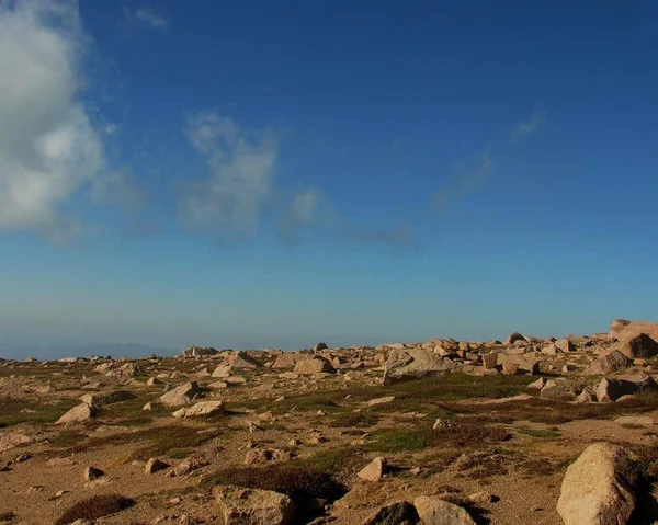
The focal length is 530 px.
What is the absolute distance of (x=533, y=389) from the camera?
3528cm

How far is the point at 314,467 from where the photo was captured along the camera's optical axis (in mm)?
19203

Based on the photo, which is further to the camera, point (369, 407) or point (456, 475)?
point (369, 407)

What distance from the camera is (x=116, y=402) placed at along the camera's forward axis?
39.0 metres

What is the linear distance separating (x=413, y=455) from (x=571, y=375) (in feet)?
92.1

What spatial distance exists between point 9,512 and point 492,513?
16.0 meters

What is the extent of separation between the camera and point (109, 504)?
684 inches

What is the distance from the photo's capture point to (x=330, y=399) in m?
34.1

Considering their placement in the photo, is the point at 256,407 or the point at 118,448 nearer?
the point at 118,448

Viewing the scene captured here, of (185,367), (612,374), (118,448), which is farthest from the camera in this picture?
(185,367)

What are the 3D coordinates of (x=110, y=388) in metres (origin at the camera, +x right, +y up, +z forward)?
(-20.52, -11.83, 50.09)

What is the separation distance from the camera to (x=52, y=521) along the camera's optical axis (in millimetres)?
17250

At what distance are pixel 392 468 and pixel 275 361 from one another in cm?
4327

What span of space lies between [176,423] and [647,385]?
27.0m

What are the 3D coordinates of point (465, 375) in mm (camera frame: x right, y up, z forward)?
(10992, -9094, 43000)

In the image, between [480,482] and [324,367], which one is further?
[324,367]

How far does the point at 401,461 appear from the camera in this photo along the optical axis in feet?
63.8

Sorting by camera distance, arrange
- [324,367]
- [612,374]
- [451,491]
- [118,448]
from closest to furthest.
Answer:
[451,491] → [118,448] → [612,374] → [324,367]

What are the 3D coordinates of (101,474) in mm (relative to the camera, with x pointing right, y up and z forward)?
(-9213, -8570, 21625)

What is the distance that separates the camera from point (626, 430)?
2238cm

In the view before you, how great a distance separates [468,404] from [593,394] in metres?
7.02

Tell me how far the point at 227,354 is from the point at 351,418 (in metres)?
55.2

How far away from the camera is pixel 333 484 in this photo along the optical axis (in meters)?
17.7
